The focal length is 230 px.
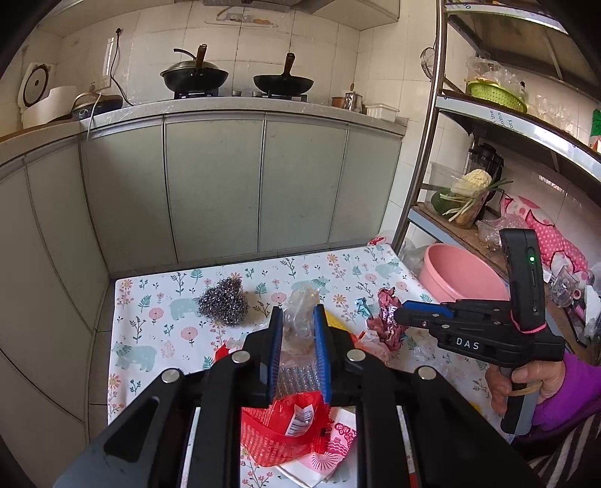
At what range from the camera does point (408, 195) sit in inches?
27.25

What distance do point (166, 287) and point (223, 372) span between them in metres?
0.292

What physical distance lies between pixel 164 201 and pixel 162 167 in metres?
0.146

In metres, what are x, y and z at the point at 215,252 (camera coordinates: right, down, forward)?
(-0.396, -0.015, 1.046)

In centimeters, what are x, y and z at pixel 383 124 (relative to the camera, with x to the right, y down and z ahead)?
(43.0, -66.4, 98.6)

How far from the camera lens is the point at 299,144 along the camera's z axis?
3.004 ft

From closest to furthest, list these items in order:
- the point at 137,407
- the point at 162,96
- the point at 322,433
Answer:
the point at 137,407 → the point at 322,433 → the point at 162,96

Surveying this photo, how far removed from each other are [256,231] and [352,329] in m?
0.849

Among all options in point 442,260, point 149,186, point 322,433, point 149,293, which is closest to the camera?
point 322,433

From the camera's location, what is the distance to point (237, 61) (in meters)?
0.986

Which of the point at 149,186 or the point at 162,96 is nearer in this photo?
the point at 149,186

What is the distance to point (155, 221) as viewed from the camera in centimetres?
83.3

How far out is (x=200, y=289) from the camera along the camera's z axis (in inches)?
12.60

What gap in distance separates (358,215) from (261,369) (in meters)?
1.278

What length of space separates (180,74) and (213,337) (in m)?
1.041

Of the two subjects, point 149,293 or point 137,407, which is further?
point 149,293

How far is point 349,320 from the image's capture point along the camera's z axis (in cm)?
31.7

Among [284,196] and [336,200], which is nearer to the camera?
[284,196]

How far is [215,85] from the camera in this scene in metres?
0.821

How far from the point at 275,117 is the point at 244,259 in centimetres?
68.9

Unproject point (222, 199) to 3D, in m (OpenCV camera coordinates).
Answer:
(-0.320, -0.233, 0.920)

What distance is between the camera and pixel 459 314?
7.90 inches

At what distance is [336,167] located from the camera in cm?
104.6
